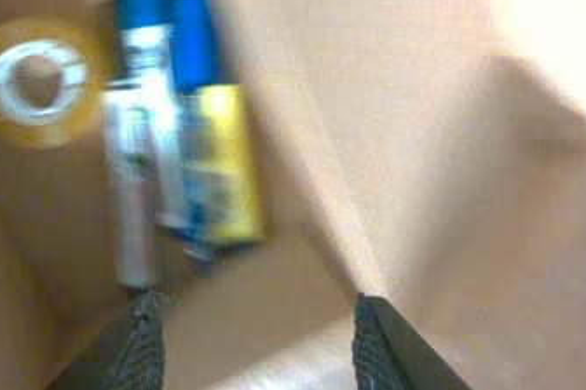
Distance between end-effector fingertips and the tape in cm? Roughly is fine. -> approx 19 centimetres
